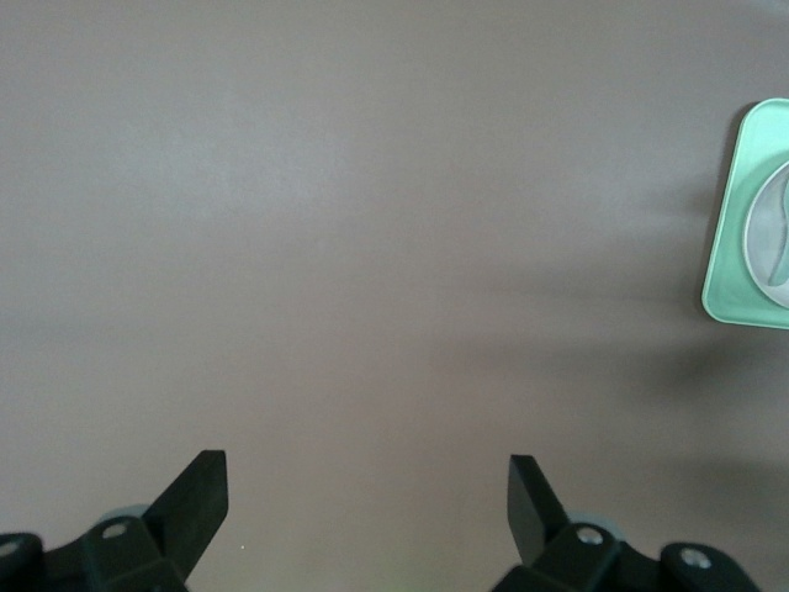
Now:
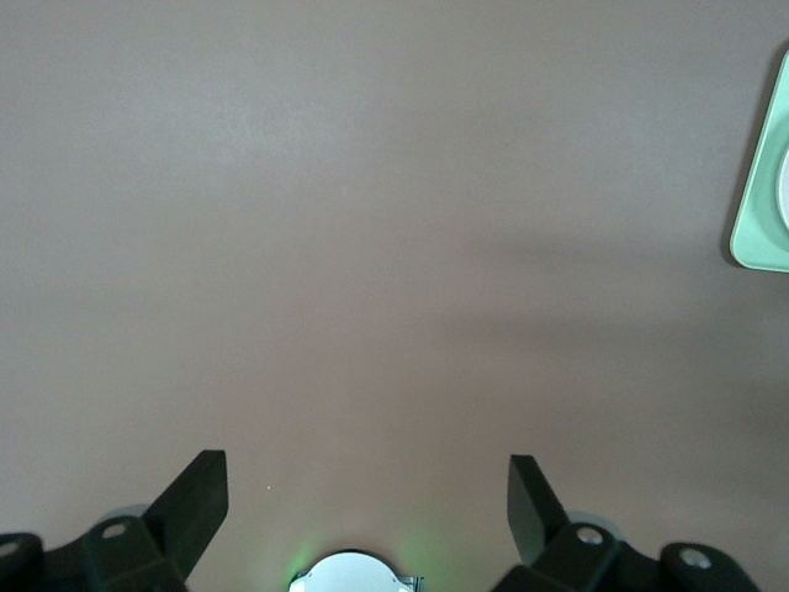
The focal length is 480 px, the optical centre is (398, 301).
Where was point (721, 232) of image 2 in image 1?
[694, 285]
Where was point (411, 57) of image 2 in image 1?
[386, 119]
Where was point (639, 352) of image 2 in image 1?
[617, 405]
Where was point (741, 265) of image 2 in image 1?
[714, 319]
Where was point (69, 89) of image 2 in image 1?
[52, 147]
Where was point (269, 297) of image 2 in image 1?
[245, 351]
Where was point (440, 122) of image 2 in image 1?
[415, 180]
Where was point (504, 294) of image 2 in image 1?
[481, 347]
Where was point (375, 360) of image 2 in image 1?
[352, 414]
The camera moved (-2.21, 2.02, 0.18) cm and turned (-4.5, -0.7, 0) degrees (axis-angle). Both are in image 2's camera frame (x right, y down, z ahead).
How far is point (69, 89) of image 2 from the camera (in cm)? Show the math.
Match in image 1: (52, 147)
Lens distortion: small
Corrected for the turn = (52, 147) rotated by (4.5, 0.7, 0) degrees = (51, 106)
Shift in x = 51 - 69 = -18 px
Pixels from centre = 51 - 398 = -347 px
Depth = (focal length × move right - pixels from centre × move ahead) / shift = (480 × (-2.21) - (-347) × 0.18) / (-18) = (-1060.8 - (-62.46)) / (-18) = -998.34 / (-18) = 55.5 cm
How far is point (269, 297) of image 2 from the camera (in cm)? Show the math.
Match in image 1: (245, 351)
Lens distortion: small
Corrected for the turn = (245, 351) rotated by (4.5, 0.7, 0) degrees = (252, 313)
Shift in x = 252 - 269 = -17 px
Pixels from centre = 252 - 398 = -146 px
Depth = (focal length × move right - pixels from centre × move ahead) / shift = (480 × (-2.21) - (-146) × 0.18) / (-17) = (-1060.8 - (-26.28)) / (-17) = -1034.52 / (-17) = 60.9 cm
